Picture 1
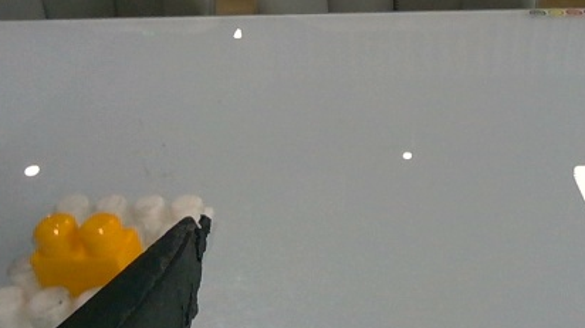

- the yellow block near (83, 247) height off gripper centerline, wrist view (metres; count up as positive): -0.208
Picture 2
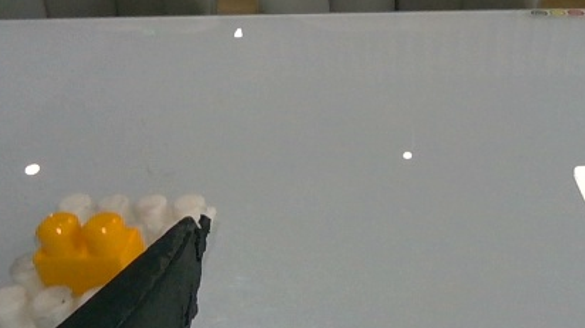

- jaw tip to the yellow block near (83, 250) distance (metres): 0.349
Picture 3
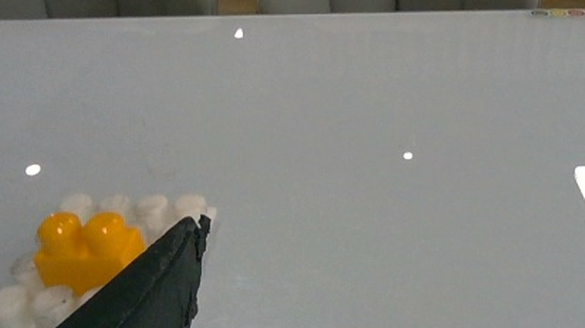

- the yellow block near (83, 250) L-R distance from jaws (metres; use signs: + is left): +0.198
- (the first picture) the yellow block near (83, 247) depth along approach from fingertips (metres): 0.198
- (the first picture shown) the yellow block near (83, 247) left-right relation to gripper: left
